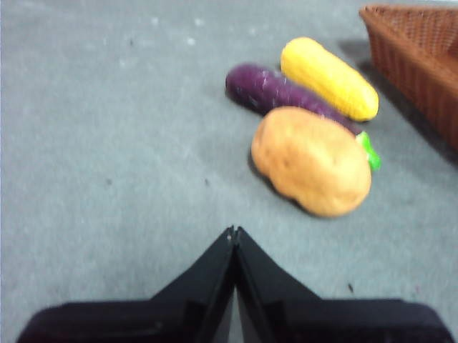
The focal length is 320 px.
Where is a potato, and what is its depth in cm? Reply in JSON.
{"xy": [312, 161], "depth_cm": 21.0}
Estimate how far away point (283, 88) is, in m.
0.300
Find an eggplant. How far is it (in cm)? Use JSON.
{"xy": [275, 91], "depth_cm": 30.1}
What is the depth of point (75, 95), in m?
0.324
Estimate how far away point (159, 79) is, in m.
0.364
